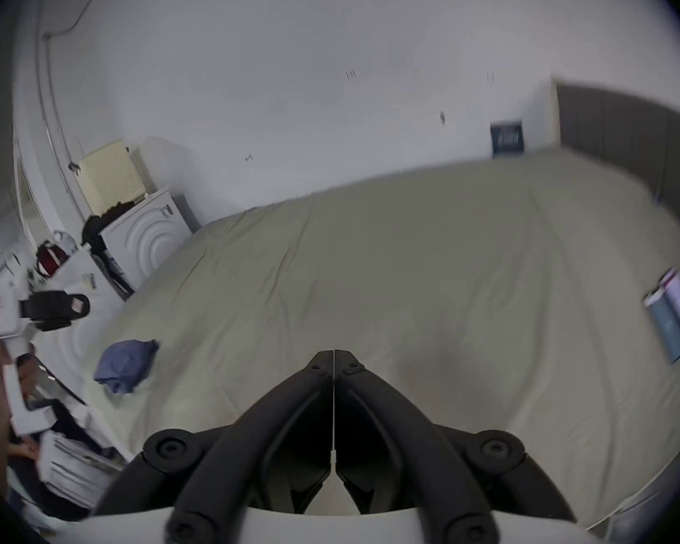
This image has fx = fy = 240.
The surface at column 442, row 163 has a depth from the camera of 94.2 centimetres.
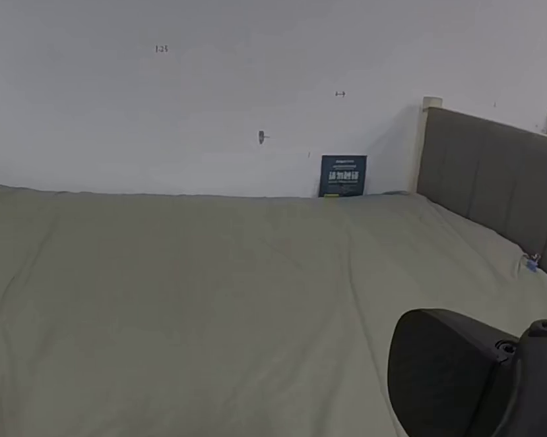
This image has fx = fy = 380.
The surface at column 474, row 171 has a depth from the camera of 100.3 centimetres.
